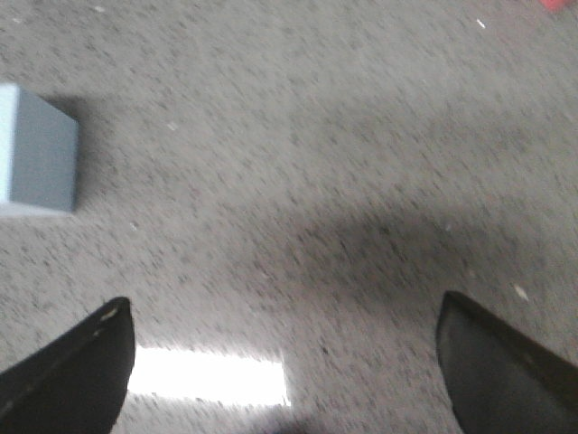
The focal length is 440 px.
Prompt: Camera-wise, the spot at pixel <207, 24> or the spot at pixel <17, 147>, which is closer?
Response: the spot at pixel <17, 147>

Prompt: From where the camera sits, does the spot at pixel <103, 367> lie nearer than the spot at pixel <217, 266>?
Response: yes

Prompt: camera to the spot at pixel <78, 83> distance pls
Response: 28.4 centimetres

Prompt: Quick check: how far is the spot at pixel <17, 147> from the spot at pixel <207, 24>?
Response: 13.7 centimetres

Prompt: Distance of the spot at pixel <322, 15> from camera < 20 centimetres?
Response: no

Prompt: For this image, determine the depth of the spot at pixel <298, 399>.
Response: 25.3 centimetres

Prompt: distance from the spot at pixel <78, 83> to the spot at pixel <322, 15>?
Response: 16.1 centimetres

